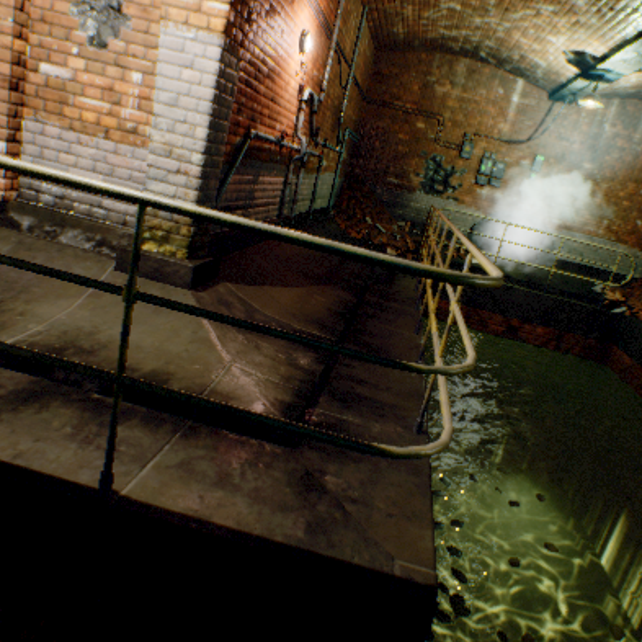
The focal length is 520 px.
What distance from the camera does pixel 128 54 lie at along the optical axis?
4.08 meters

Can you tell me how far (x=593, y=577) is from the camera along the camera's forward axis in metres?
9.39

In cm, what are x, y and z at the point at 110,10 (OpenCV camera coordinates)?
(-157, -234, 402)

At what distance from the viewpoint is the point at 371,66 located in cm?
1288

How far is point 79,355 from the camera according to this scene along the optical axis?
10.9 feet

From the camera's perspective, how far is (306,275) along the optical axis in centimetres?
673

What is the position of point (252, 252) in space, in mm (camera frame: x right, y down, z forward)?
(-757, -773, 5951)

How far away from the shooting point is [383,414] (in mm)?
3735

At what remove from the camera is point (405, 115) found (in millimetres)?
13090

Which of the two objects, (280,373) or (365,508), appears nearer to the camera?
(365,508)

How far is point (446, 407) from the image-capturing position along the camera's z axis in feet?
8.60

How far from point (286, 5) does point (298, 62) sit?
0.99m

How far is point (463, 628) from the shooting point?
8.55 metres

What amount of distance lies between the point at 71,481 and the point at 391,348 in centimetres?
340

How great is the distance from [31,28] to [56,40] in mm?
209

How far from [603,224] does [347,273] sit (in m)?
8.65

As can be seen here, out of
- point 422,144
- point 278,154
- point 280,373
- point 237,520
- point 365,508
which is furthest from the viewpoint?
point 422,144

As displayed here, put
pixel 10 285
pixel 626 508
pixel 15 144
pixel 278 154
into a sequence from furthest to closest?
1. pixel 626 508
2. pixel 278 154
3. pixel 15 144
4. pixel 10 285

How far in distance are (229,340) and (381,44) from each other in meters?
10.8

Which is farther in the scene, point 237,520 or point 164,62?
point 164,62

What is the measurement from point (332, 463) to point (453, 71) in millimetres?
12319

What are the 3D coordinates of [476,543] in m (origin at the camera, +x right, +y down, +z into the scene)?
(3.26, 4.63, 10.74)

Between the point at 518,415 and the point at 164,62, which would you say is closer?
the point at 164,62
